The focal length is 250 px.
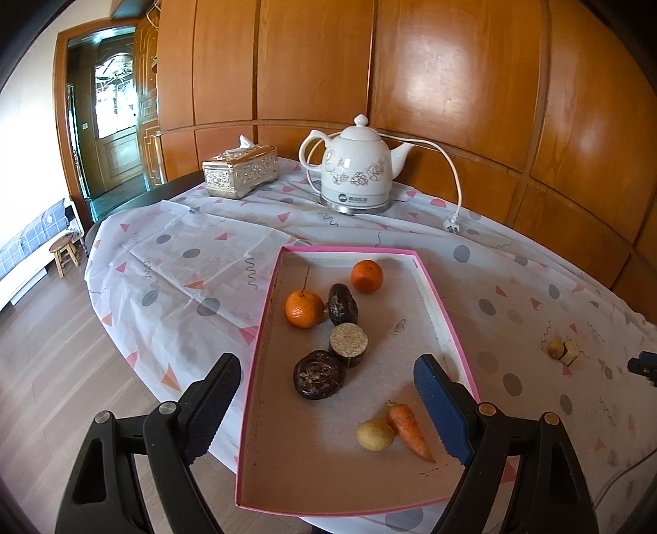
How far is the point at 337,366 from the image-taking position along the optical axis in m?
0.204

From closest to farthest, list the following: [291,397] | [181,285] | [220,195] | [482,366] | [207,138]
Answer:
[291,397] → [482,366] → [181,285] → [220,195] → [207,138]

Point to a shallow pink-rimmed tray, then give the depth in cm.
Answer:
(262, 340), 23.0 cm

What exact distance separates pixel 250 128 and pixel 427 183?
1.908ft

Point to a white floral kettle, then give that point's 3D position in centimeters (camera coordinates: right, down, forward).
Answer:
(354, 172), at (5.4, -21.2, 43.8)

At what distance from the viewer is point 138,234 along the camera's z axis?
423mm

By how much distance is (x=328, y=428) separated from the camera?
7.24 inches

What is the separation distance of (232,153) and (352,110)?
0.313m

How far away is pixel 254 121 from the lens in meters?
0.664

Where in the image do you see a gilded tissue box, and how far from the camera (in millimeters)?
(240, 172), 514 millimeters

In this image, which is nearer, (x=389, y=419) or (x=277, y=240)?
(x=389, y=419)

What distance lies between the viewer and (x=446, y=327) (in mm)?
242

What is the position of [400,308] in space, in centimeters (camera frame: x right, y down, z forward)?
(8.9, 2.7, 29.2)

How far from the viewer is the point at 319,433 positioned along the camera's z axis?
180 millimetres

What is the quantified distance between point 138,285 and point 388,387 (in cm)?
36.4

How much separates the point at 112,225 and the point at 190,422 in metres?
0.571

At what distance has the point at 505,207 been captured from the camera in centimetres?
45.0

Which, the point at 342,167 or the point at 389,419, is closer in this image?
the point at 389,419

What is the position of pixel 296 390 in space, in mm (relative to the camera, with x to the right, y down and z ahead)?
(-25, 88, 200)

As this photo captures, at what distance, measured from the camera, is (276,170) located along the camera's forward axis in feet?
2.040
